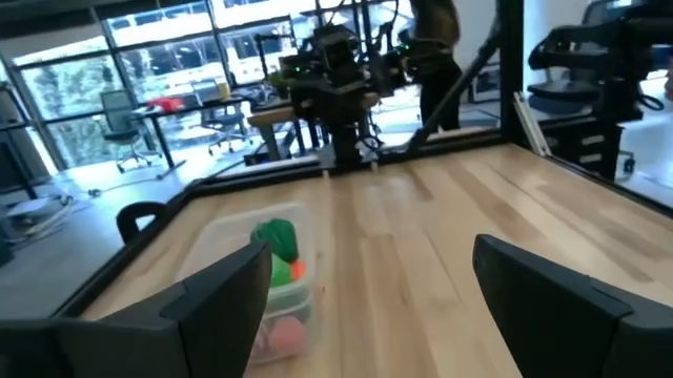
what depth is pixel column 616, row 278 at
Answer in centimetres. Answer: 33.0 centimetres.
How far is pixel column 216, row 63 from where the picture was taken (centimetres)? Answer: Approximately 408.5 centimetres.
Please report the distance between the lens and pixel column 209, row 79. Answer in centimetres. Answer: Around 412.5 centimetres.
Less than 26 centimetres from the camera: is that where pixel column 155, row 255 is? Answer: Nope.
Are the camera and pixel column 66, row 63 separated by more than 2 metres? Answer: Yep.
